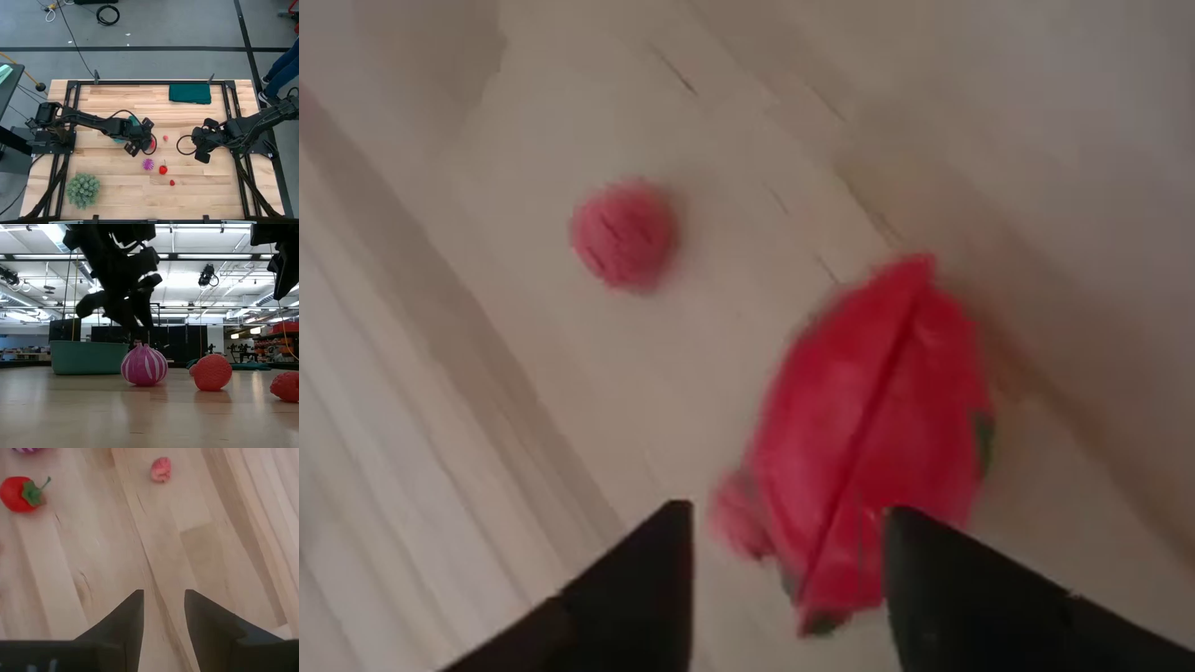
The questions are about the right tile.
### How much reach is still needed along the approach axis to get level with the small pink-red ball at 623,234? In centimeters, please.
approximately 9 centimeters

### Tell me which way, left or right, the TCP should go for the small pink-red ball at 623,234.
left

